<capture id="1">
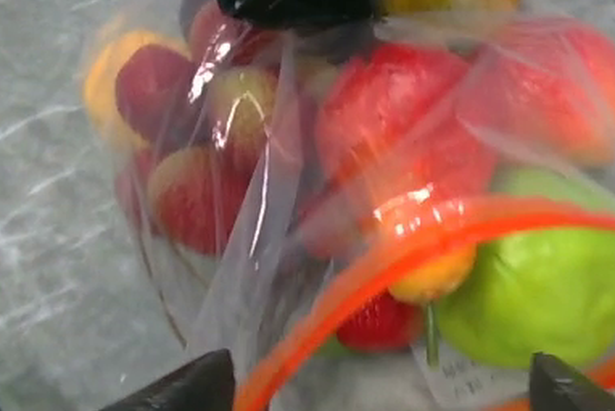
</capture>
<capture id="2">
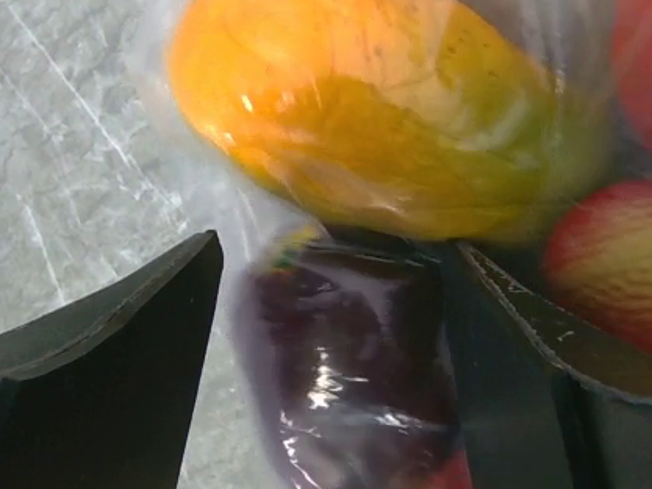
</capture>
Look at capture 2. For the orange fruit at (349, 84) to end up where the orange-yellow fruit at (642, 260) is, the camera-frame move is 0.051 m to the right, 0.033 m down and 0.016 m back.
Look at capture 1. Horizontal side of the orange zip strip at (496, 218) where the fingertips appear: left
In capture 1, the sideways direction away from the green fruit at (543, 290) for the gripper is left.
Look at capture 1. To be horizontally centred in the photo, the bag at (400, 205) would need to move left.
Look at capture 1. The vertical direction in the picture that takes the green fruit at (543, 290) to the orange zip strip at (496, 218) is up.
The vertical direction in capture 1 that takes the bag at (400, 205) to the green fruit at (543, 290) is down.
